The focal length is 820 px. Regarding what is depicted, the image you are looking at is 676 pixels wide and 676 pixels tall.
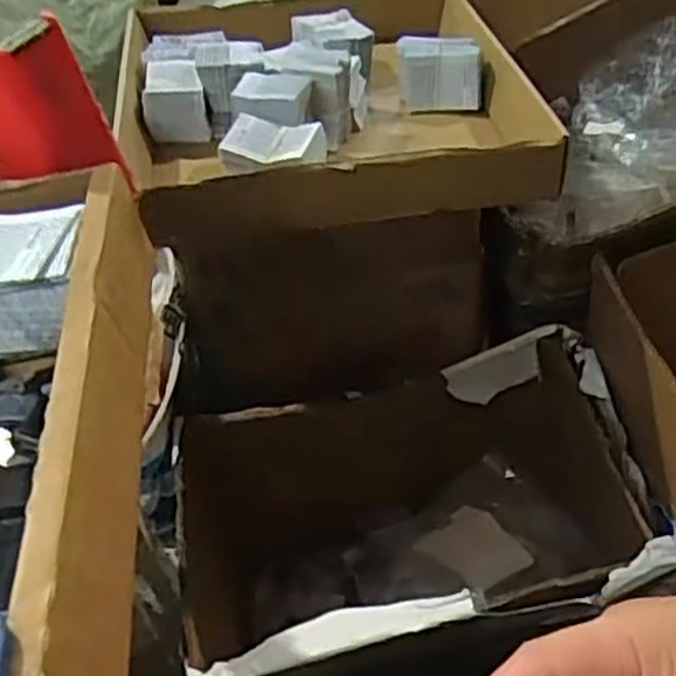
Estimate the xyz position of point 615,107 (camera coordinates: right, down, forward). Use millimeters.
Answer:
(291, -242, 834)

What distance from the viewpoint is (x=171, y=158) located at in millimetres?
774

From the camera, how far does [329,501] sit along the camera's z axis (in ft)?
3.024

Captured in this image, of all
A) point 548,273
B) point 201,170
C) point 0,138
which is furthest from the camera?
point 548,273

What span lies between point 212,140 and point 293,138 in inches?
5.42

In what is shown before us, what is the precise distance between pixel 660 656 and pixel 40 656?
192 millimetres

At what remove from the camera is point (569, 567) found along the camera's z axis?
857 millimetres

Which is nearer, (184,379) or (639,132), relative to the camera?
(639,132)

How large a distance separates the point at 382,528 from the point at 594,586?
0.387 metres

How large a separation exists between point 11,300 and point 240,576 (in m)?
0.734

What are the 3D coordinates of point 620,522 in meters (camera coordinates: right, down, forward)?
(0.297, 0.194, 0.839)

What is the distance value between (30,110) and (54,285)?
100 mm

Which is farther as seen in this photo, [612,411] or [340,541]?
[340,541]

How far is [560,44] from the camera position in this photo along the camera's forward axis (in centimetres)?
89.4

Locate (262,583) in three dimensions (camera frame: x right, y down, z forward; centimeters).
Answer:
(-9.1, 30.2, 102.6)

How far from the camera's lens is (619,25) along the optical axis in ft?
2.951

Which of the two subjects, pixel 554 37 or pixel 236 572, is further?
pixel 236 572

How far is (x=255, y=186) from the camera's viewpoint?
64.2cm

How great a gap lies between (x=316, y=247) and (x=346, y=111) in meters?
0.133

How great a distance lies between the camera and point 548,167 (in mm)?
659

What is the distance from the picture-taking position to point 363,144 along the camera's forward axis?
0.769 m

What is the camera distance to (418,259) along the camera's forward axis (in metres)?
0.787

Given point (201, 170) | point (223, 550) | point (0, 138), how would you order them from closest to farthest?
point (0, 138) < point (201, 170) < point (223, 550)
